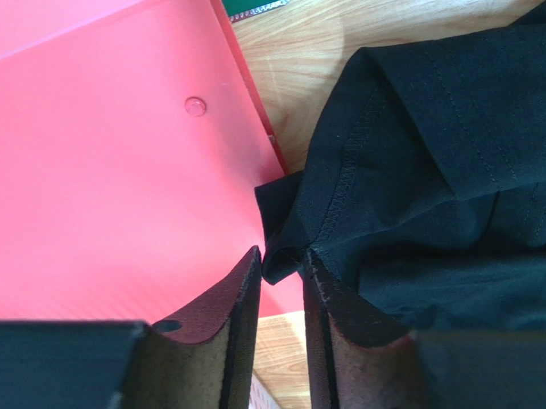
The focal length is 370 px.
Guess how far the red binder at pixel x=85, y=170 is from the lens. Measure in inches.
~6.4 inches
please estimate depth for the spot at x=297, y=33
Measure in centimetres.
~14.0 centimetres
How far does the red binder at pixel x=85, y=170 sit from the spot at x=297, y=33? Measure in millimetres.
~107 millimetres
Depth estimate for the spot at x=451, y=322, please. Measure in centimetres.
~23.1 centimetres
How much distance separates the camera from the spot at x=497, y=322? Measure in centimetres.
~22.4 centimetres
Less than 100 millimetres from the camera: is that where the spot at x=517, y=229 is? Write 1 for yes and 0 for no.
0
